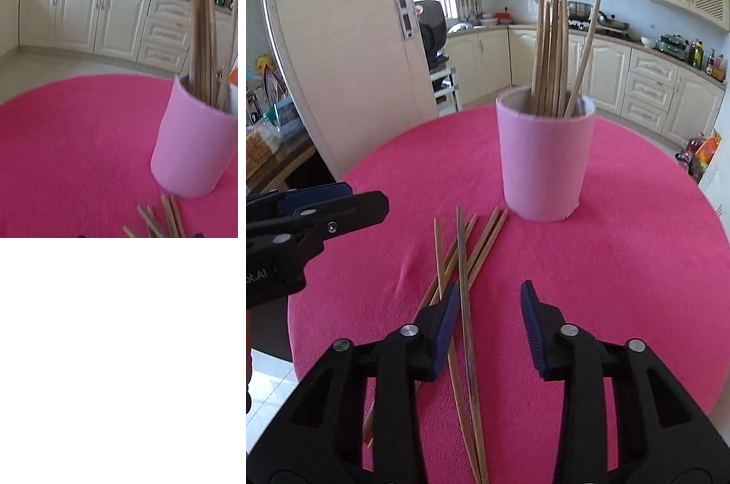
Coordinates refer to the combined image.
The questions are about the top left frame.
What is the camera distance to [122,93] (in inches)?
15.05

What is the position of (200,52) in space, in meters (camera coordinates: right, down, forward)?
(0.081, -0.073, 0.238)

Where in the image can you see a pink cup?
[202, 140]

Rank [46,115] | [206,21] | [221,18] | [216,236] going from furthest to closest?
[221,18], [46,115], [206,21], [216,236]

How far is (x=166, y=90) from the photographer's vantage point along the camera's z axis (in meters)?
0.42

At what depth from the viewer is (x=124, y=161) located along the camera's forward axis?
0.27 m

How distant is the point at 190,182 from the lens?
0.23m

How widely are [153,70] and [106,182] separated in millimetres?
1955

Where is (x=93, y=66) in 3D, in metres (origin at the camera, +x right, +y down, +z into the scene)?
(-0.225, -0.465, 2.091)

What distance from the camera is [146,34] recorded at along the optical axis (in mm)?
1946

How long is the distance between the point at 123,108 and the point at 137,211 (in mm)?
167

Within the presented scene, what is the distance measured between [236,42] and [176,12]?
522 mm

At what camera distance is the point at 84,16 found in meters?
1.97

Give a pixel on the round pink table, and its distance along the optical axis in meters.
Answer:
[18, 192], 0.211 meters

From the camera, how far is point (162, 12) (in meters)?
1.82

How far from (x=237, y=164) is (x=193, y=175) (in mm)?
103

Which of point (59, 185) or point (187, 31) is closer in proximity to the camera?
point (59, 185)

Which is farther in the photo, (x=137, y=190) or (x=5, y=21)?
(x=5, y=21)

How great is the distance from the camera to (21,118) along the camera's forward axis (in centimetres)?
29.8
